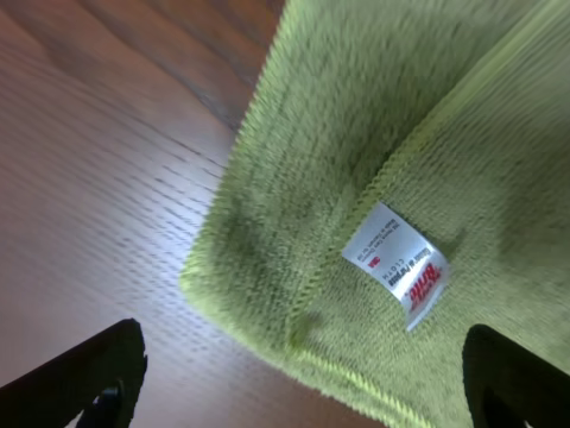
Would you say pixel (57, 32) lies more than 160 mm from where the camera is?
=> No.
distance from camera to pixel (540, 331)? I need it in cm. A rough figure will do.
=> About 12 cm.
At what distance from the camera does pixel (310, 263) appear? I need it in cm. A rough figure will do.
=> About 13 cm.
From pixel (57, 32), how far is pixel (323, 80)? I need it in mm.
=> About 89 mm.
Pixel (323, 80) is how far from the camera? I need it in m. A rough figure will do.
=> About 0.12 m.
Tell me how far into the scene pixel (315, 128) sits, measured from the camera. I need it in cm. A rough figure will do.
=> About 12 cm.
